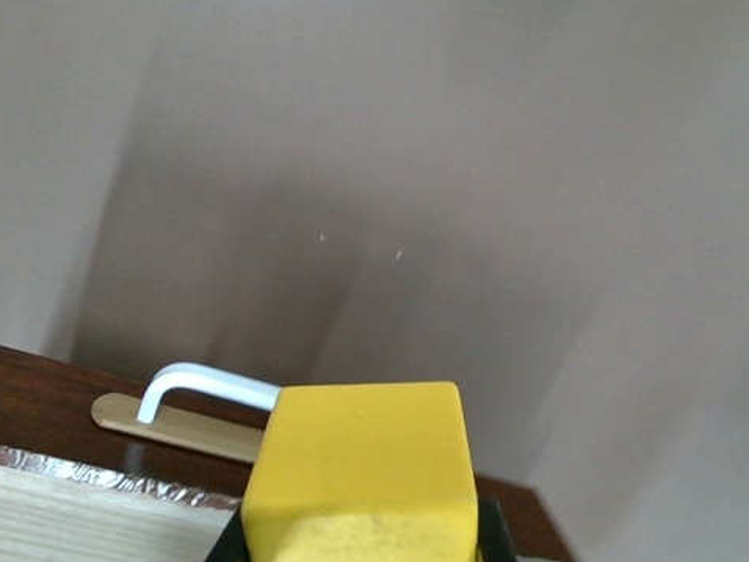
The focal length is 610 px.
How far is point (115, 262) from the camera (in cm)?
40.4
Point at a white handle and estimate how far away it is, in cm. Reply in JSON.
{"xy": [213, 382], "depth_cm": 28.7}
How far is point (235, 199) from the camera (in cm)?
40.0
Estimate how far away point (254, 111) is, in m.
0.381
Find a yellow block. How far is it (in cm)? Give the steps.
Location: (361, 500)
Endpoints: (245, 526), (475, 519)
Apparent size = √((475 - 245)² + (526 - 519)²) = 230 px
Physical size ≈ 4.8 cm
Depth = focal length · physical size / apparent size = 610 · 4.8 / 230 = 12.7 cm
